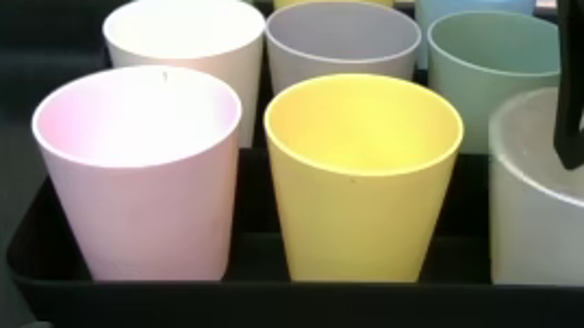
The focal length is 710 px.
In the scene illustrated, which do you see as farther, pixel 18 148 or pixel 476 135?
pixel 18 148

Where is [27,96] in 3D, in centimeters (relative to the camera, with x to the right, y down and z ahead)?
(-16.4, -4.2, 46.2)

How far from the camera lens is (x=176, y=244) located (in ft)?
0.880

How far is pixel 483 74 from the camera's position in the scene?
0.311m

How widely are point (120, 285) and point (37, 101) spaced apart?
232 mm

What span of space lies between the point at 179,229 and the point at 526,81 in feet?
0.537

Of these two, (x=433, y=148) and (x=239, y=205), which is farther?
(x=239, y=205)

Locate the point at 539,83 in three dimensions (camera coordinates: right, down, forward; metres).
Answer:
(0.112, -0.036, 0.307)

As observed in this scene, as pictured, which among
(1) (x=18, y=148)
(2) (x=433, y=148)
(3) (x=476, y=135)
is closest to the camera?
(2) (x=433, y=148)

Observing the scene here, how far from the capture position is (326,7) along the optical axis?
0.365 metres

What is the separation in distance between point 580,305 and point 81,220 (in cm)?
19.0

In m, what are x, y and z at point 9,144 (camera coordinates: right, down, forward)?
(-0.158, -0.011, 0.417)

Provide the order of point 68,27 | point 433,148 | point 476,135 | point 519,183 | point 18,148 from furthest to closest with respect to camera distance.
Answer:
point 68,27 > point 18,148 > point 476,135 > point 433,148 > point 519,183

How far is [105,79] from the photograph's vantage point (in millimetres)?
286

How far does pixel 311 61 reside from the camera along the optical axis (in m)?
0.312

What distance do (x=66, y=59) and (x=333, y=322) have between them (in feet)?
1.025

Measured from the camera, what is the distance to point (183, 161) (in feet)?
0.810

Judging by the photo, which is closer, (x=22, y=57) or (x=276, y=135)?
(x=276, y=135)

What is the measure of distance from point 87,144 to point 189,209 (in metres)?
0.054

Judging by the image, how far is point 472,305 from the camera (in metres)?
0.264

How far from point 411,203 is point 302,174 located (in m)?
0.041

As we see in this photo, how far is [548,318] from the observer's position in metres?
0.268

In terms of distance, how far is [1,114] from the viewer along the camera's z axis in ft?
1.458
